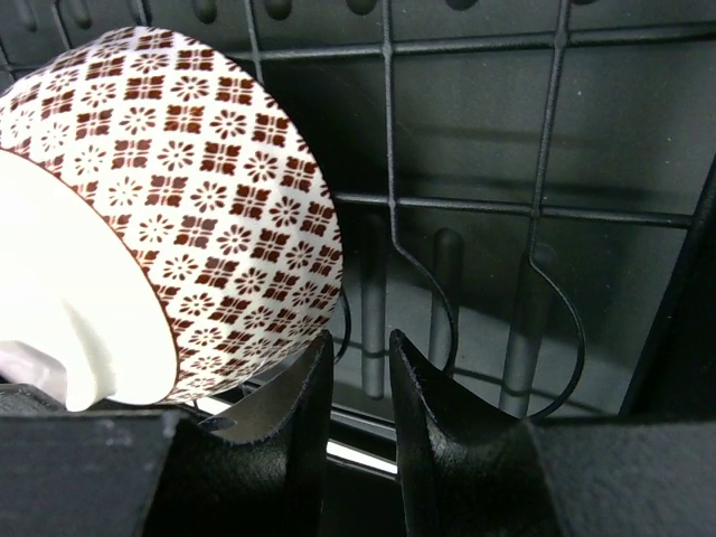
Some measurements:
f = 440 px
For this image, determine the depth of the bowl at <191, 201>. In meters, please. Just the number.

0.096

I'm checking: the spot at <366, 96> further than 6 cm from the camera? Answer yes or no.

Yes

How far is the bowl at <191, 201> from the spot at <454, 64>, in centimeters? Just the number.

7.8

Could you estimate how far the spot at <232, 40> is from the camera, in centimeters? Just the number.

14.5

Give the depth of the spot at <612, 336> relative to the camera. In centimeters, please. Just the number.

13.6

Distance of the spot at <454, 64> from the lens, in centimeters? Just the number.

11.8

